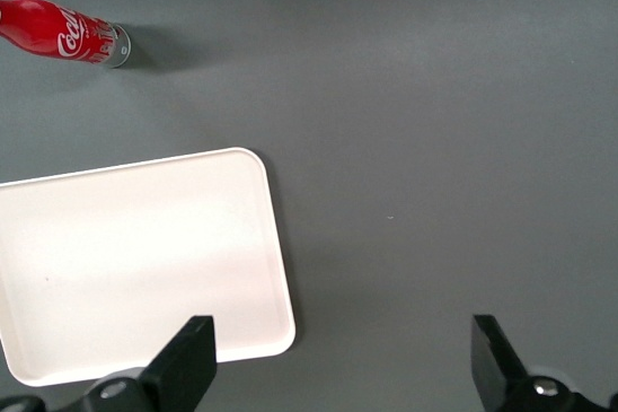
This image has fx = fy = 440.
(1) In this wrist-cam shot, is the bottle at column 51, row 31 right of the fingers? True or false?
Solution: False.
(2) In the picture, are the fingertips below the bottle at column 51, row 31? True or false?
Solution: True.
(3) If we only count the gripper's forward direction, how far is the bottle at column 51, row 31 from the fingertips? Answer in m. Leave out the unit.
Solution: 0.264
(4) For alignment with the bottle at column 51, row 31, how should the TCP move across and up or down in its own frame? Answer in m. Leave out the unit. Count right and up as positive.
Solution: -0.283, 0.153
